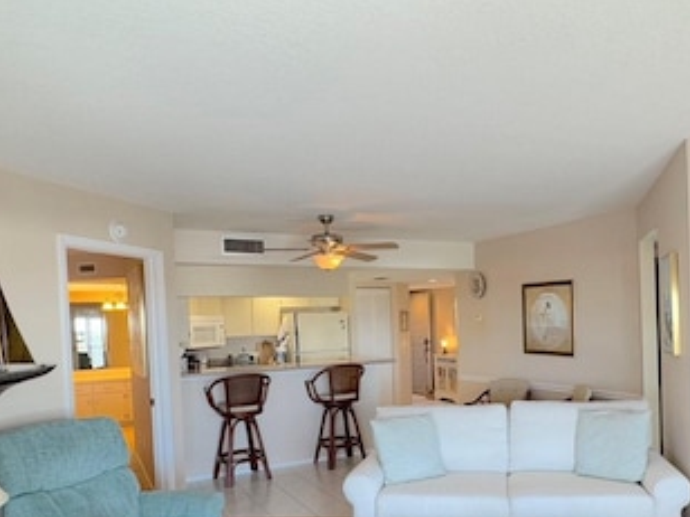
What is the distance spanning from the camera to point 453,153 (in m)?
3.27

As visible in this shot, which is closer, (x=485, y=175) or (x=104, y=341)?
(x=485, y=175)

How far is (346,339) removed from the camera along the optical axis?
8083 mm

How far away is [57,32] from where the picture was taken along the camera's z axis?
1.99 meters

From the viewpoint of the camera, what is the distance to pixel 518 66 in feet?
7.07

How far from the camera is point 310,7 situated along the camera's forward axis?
180 centimetres

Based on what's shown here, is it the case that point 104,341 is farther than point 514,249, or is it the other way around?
point 104,341

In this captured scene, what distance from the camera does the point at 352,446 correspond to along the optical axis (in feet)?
20.3

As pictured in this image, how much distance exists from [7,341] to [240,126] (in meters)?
1.71

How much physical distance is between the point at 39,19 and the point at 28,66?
396 mm

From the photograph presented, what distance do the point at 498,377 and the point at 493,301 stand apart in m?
0.84

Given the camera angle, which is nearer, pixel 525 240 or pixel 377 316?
pixel 525 240

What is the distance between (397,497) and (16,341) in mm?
2194

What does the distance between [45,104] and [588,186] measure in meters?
3.16

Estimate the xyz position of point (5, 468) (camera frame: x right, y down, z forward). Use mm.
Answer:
(-1527, 986, 2934)

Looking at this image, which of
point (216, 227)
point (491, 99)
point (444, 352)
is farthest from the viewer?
point (444, 352)

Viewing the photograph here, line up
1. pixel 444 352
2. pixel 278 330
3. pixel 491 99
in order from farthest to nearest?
pixel 444 352, pixel 278 330, pixel 491 99

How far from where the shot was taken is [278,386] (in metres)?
6.12

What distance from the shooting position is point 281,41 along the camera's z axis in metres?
2.02

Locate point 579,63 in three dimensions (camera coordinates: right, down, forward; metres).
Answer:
(0.82, -0.66, 2.12)

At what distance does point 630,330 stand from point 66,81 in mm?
4232

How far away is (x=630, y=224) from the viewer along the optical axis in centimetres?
482

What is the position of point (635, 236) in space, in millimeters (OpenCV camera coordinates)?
(2375, -174, 4741)
